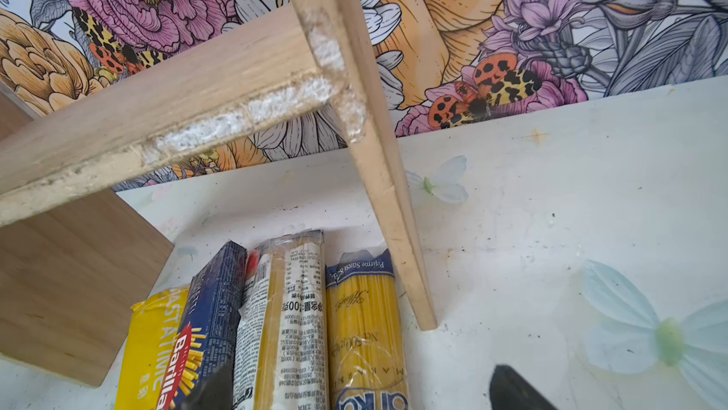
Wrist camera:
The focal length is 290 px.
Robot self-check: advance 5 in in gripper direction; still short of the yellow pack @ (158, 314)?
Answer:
yes
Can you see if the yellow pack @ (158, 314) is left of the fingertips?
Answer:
yes
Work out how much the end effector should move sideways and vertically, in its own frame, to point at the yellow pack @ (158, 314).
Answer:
left by 9.1 in / down by 6.0 in
